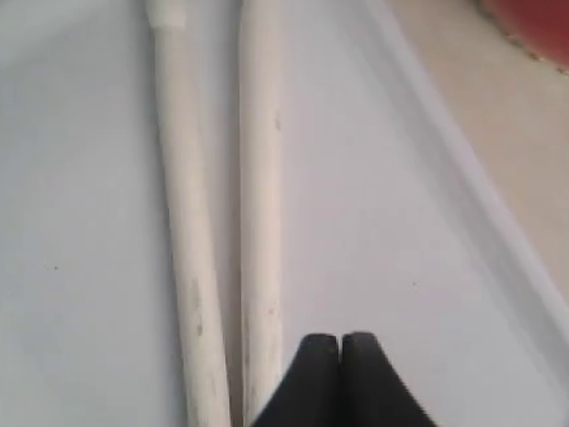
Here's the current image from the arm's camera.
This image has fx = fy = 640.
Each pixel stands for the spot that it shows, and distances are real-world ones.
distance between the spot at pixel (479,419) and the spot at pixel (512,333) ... 3.3 cm
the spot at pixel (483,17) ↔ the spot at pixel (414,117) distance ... 4.7 cm
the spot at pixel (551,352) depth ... 23.0 cm
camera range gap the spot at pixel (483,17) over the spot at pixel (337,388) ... 14.2 cm
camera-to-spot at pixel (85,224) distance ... 25.0 cm
